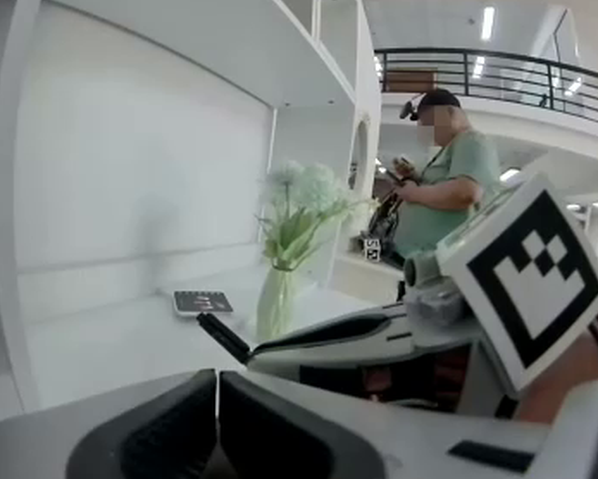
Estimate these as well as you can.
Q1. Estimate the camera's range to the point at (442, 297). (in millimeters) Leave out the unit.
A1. 133

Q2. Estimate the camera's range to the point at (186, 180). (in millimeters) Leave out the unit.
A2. 524

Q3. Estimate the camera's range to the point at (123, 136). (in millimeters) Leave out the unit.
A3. 364

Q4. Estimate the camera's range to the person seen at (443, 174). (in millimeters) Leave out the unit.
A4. 1081

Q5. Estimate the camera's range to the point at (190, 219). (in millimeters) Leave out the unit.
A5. 555

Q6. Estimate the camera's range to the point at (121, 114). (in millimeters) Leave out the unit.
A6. 350

